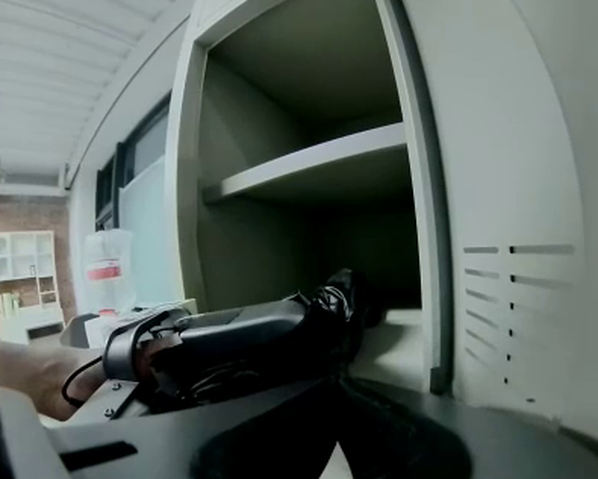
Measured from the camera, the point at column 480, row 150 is 7 cm away.
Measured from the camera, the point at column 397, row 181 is 28 cm away.
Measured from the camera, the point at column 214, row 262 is 30 cm away.
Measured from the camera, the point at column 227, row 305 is 30 cm away.
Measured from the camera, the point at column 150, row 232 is 178 cm away.
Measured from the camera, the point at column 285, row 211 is 45 cm away.
